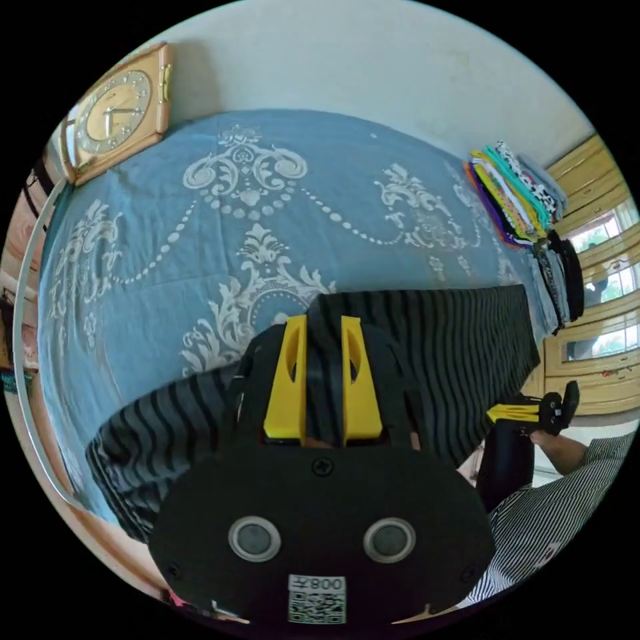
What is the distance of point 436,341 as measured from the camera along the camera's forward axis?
1.037 feet

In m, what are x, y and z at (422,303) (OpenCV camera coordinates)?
(0.175, -0.039, 0.308)

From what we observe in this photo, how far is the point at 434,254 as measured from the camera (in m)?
0.407

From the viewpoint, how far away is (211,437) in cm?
18.7

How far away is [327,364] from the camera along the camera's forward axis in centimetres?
24.9

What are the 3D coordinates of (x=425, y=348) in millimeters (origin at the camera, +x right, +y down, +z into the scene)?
(182, 41, 308)

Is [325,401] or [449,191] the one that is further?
[449,191]

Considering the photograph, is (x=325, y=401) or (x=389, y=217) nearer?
(x=325, y=401)

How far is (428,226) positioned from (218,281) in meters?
0.517

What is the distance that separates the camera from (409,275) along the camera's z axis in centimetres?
37.1

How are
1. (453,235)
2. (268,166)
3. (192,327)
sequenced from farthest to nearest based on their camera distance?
1. (453,235)
2. (268,166)
3. (192,327)

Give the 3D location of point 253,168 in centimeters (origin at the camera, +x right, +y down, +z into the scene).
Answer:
(-15.9, -35.2, 31.2)

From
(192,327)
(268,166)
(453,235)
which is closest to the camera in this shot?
(192,327)

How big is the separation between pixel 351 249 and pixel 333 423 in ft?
0.998

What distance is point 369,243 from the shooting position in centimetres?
35.4

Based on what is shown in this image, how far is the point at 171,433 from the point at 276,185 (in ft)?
1.546

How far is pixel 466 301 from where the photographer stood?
34.0 centimetres

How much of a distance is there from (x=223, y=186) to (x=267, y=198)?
0.342 ft

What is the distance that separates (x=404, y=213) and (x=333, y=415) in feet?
1.567

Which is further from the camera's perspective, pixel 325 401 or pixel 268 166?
pixel 268 166

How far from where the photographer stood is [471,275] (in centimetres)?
44.7

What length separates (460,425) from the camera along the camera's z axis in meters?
0.305

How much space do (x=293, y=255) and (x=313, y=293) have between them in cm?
7.8
